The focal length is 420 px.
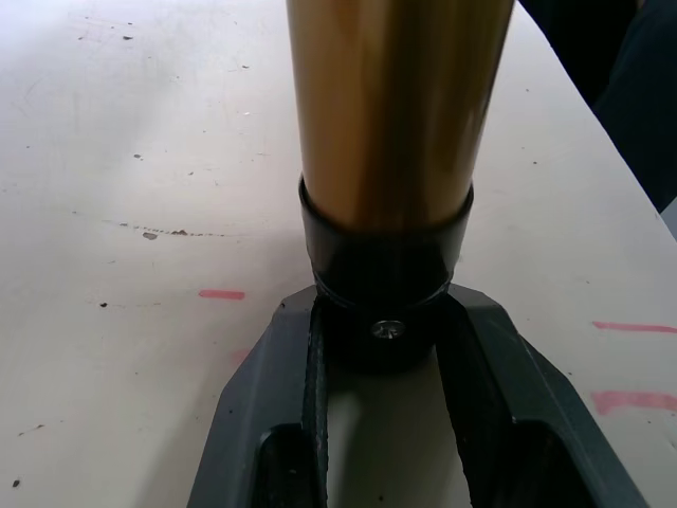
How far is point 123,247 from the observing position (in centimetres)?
11.4

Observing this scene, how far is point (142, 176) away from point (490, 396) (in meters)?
0.122

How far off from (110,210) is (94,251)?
0.054 feet

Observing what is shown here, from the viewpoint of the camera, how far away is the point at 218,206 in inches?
4.99

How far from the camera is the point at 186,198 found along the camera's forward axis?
129 mm

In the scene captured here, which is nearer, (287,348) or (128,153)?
(287,348)

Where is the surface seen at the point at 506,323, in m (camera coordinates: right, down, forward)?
(0.029, 0.012, 0.072)

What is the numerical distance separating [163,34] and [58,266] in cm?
14.5

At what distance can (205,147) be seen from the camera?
0.483ft

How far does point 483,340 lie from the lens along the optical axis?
0.069 m

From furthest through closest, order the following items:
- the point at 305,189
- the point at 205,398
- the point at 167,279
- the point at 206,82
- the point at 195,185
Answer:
1. the point at 206,82
2. the point at 195,185
3. the point at 167,279
4. the point at 205,398
5. the point at 305,189

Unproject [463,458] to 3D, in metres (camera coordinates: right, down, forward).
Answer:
(0.022, 0.036, 0.072)

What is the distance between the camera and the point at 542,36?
23.5 centimetres

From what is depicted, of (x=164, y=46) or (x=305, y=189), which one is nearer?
(x=305, y=189)

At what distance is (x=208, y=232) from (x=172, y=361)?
4.0cm

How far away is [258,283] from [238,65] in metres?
0.126

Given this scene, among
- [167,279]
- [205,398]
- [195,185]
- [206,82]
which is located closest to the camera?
[205,398]

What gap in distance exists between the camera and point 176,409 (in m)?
0.086

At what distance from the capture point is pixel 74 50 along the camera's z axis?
0.188 m

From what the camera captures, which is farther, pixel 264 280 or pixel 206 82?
pixel 206 82

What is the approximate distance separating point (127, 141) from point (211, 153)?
0.103 ft

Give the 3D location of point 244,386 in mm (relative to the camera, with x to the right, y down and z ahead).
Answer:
(-14, 21, 64)

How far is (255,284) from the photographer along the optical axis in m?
0.108
